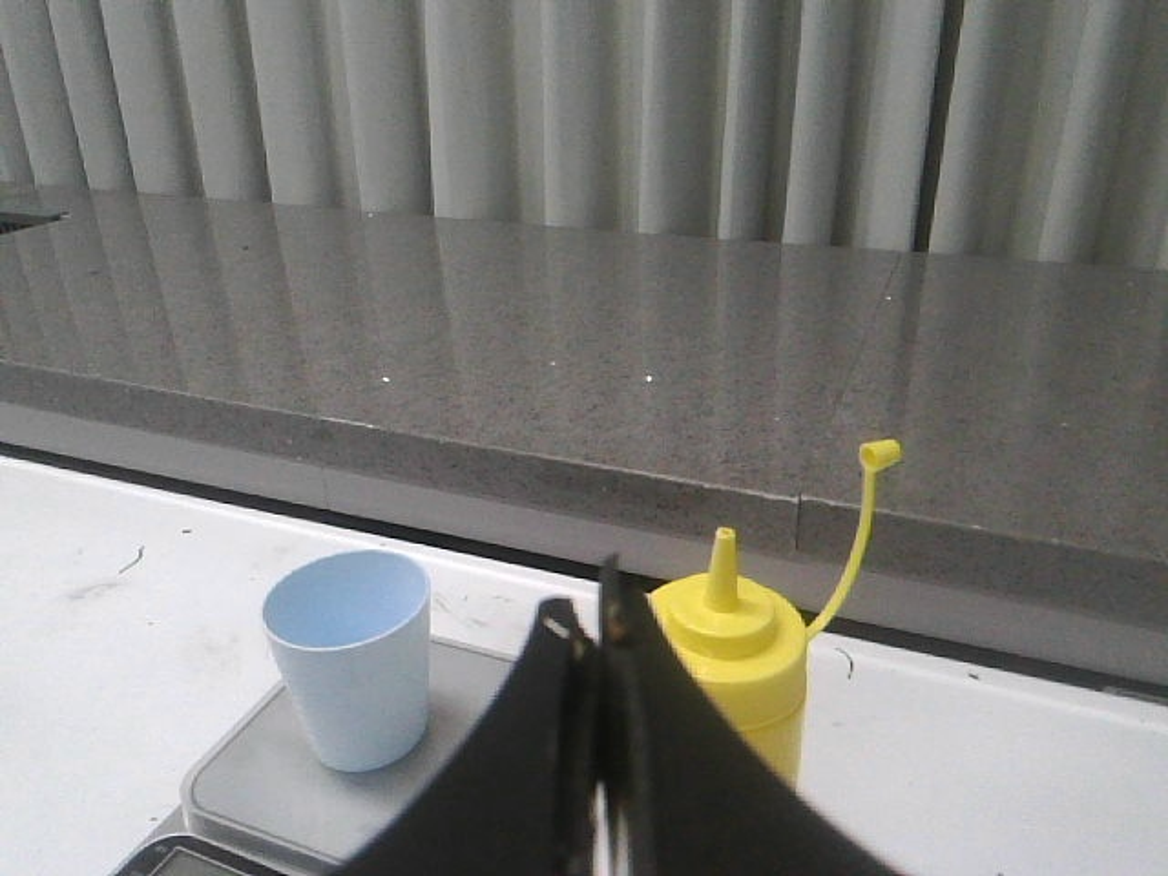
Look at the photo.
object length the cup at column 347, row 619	3.9 inches
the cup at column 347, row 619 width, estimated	2.6 inches
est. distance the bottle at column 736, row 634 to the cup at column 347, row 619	8.4 inches
